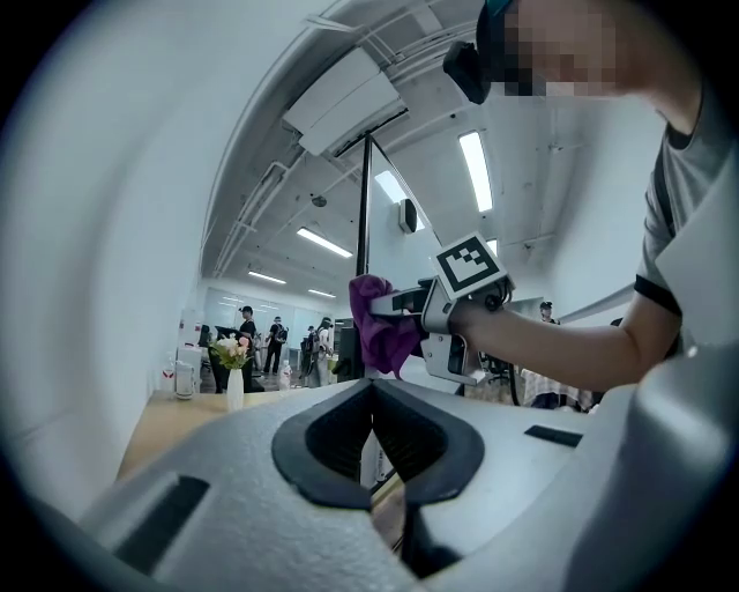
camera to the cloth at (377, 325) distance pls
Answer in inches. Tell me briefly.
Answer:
From where the picture was taken, the cloth at (377, 325) is about 10 inches away.
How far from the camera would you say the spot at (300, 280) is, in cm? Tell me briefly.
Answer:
The range from the camera to the spot at (300, 280) is 550 centimetres.
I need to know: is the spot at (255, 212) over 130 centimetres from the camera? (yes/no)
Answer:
Yes.
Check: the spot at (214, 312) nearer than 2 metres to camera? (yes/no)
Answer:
No.
